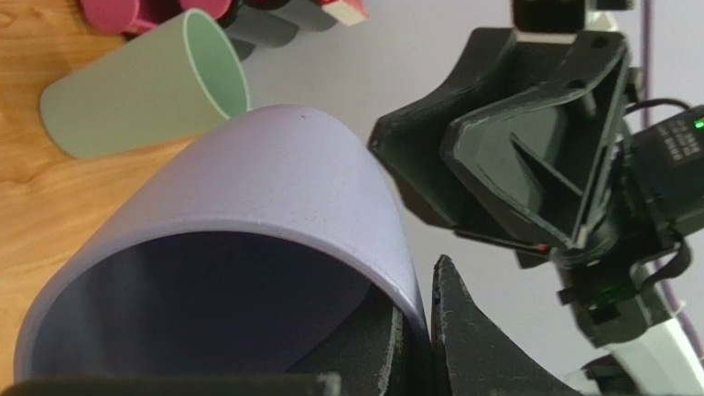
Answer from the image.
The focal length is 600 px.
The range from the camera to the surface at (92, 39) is 0.546m.
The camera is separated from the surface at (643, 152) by 0.304m.
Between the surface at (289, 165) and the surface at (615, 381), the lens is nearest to the surface at (289, 165).
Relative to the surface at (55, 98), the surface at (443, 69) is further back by 0.288m.
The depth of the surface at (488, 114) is 0.189m.
